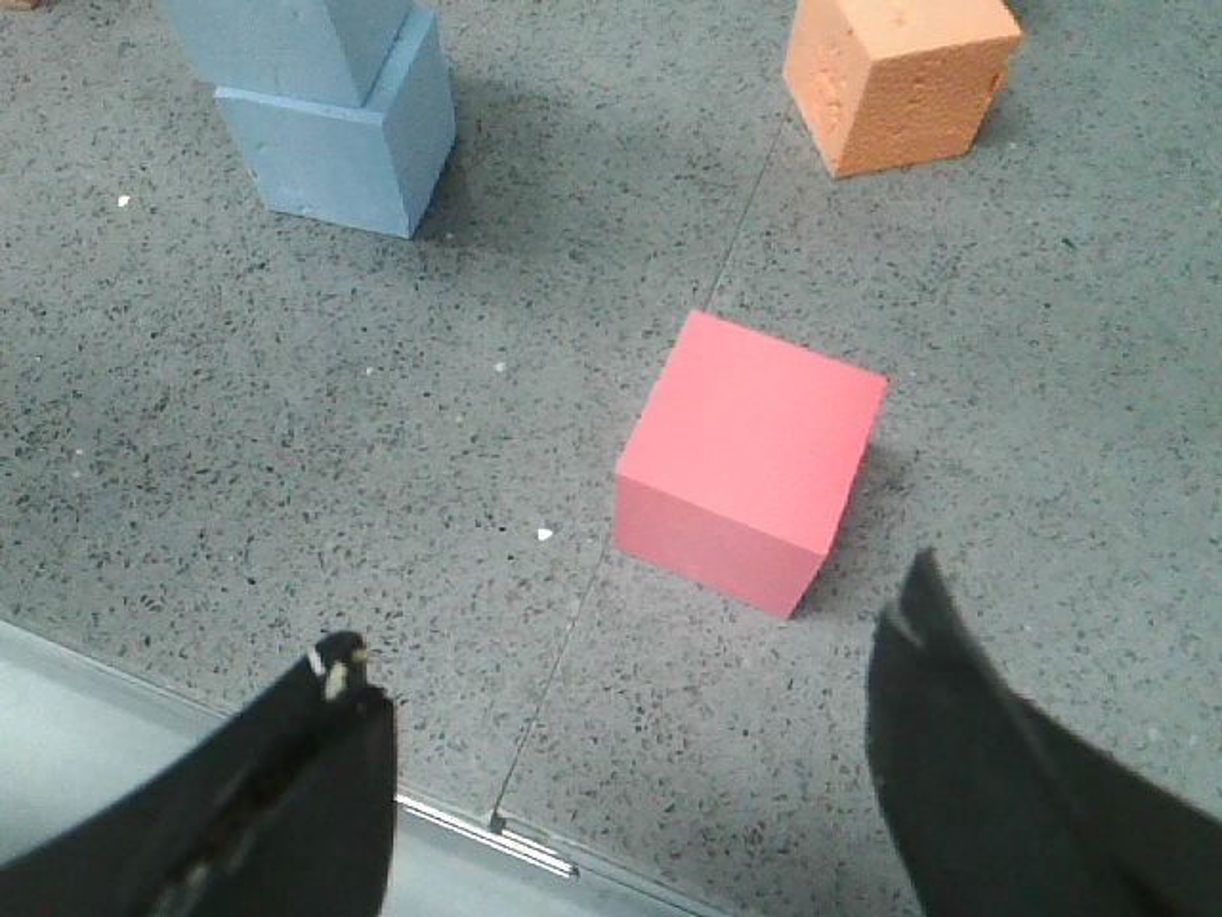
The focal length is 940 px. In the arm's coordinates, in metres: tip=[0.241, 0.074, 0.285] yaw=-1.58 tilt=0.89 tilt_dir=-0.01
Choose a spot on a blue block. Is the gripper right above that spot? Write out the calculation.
Blue block: pixel (354, 167)
Going straight down, the gripper lands at: (632, 864)
Gap right in the picture ≈ -0.094 m
Gap up in the picture ≈ 0.226 m
Picture right, in the arm's axes = (cos(yaw), sin(yaw)) = (cos(-1.58), sin(-1.58)) = (-0.009, -1.000)
Picture up, in the arm's axes = (-sin(yaw), cos(yaw)) = (1.000, -0.009)
Move = gap right × picture right + gap up × picture up = -0.094 × (-0.009, -1.000) + 0.226 × (1.000, -0.009) = (0.227, 0.092) m
Target = tip + move = (0.241, 0.074) + (0.227, 0.092) = (0.468, 0.166) m
Distance to move = √(0.227² + 0.092²) = 0.245 m
Lined up (within 0.02 m)? 0.245 ≥ 0.02, so no
